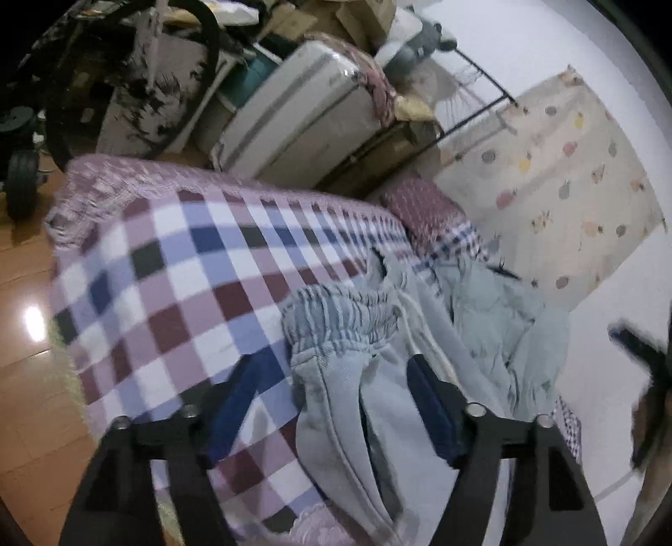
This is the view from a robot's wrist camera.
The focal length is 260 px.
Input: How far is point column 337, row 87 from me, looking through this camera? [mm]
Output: ~617 millimeters.
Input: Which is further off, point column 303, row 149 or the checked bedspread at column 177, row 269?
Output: Point column 303, row 149.
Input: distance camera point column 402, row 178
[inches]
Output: ~48.7 inches.
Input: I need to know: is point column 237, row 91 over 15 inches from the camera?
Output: Yes.
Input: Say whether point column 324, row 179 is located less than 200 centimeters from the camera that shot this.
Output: Yes.
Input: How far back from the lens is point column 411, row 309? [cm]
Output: ~30.5 centimeters.
